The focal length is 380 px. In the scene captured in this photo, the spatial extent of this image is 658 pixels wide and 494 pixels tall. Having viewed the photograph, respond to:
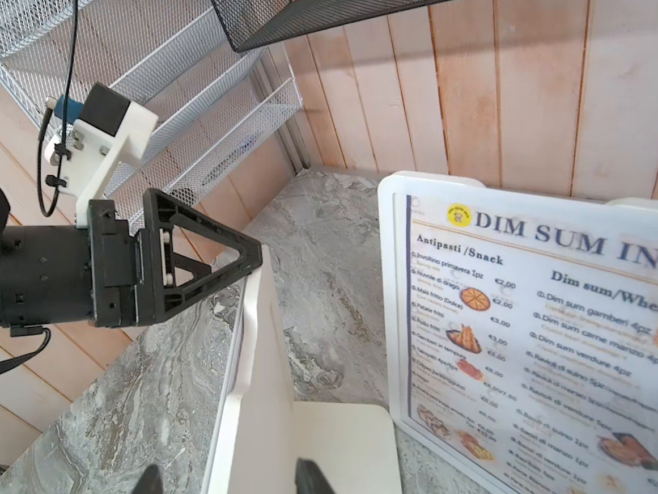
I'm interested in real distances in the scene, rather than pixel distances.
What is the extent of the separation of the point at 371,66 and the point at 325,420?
0.451 meters

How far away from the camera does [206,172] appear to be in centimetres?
52.2

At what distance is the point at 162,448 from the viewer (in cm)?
40.9

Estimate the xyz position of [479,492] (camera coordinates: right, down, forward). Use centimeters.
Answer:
(10.9, 17.5, 31.8)

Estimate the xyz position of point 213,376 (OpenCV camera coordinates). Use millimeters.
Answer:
(-149, 156, 462)

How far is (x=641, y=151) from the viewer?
18.12 inches

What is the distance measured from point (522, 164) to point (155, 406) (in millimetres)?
542

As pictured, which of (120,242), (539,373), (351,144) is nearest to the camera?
(120,242)

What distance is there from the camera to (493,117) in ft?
1.716

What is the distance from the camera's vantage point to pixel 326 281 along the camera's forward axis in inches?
20.47

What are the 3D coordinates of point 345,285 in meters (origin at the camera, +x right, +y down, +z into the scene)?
(0.015, 0.047, 0.504)

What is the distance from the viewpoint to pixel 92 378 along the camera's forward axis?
0.559m

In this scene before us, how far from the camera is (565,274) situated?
0.212 m

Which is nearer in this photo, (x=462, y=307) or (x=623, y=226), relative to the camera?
(x=623, y=226)

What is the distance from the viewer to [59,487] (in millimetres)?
410

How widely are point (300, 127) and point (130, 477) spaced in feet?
2.004

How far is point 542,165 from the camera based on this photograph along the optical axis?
523 mm

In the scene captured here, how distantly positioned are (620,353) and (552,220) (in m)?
0.064

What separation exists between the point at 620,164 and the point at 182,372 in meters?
0.539

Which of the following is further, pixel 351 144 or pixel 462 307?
pixel 351 144

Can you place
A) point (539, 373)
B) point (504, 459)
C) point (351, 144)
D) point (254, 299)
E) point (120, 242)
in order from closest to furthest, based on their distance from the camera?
point (120, 242) → point (254, 299) → point (539, 373) → point (504, 459) → point (351, 144)

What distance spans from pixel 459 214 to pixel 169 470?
0.386m

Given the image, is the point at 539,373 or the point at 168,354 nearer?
the point at 539,373
